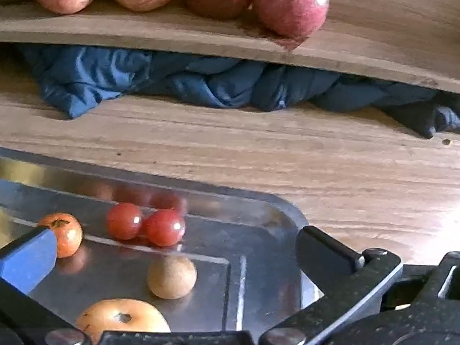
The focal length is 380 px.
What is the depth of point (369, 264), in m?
0.080
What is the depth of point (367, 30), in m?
0.364
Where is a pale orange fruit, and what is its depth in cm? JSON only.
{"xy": [121, 318], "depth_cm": 16.5}
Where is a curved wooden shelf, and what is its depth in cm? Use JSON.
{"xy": [374, 13], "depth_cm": 37.5}
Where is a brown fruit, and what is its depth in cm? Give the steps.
Position in the image: (172, 277)
Edges: (146, 277), (197, 277)
Size in the image = 197 - 146 = 51 px
True size: about 2.9 cm
Depth = focal length * true size / size in the image = 380 * 2.9 / 51 = 21.6 cm
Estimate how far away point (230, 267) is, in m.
0.232
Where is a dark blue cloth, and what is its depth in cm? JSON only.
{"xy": [172, 84], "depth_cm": 35.1}
